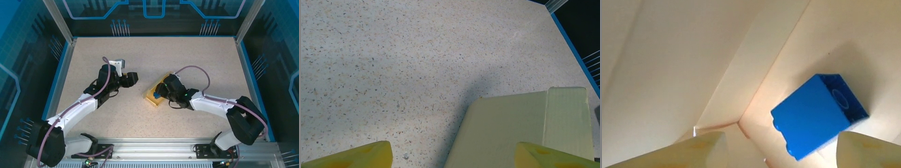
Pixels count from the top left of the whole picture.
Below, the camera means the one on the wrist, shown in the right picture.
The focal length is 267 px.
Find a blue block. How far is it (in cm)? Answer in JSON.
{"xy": [819, 115], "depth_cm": 14.0}
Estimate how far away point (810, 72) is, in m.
0.18
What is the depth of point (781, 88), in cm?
19.2
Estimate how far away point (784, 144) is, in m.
0.19
